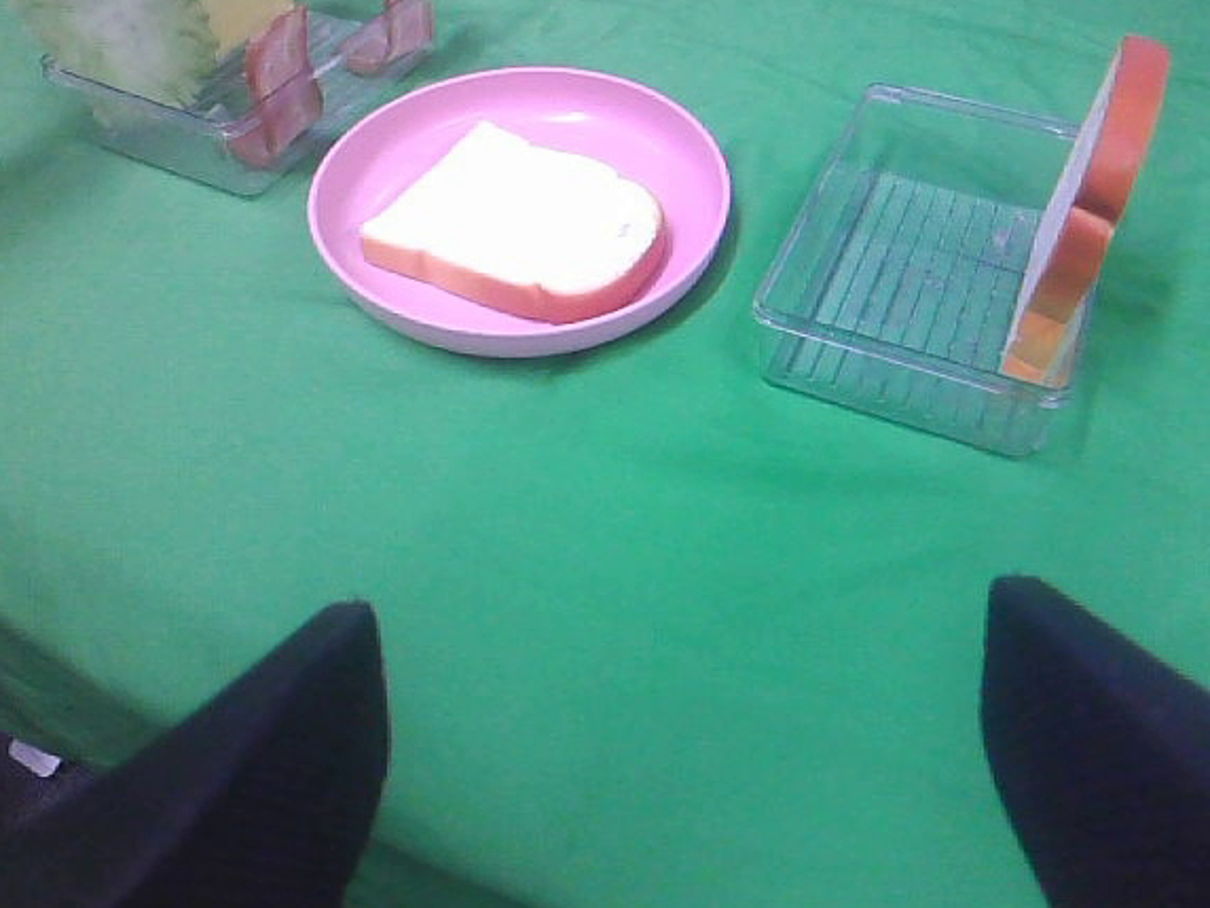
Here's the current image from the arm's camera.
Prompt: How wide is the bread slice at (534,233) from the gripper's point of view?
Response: Roughly 5.2 inches.

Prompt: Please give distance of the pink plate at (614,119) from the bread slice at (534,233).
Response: It's about 4.7 inches.

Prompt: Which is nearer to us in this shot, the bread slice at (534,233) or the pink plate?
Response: The closer one is the bread slice.

